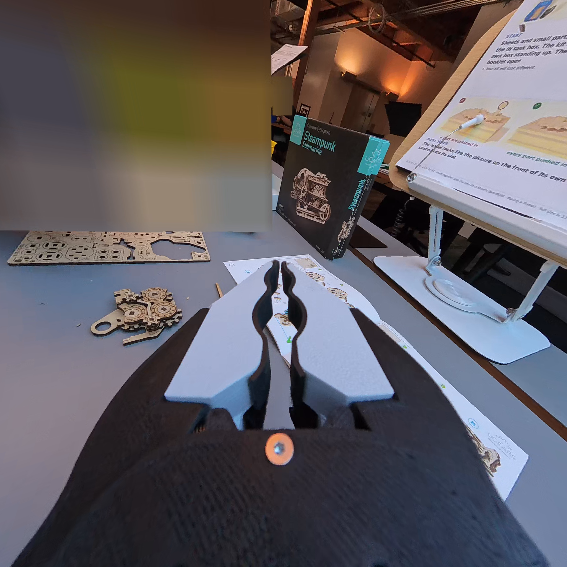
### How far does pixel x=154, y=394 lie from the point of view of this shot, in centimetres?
6.5 cm

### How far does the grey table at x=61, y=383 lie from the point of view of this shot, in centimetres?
15.1 cm

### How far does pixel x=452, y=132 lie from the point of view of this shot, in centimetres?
31.0 cm

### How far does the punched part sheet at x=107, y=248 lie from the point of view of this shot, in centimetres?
26.8 cm

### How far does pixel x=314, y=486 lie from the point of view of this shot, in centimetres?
4.5 cm

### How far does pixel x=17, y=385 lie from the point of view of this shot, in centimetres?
14.5 cm

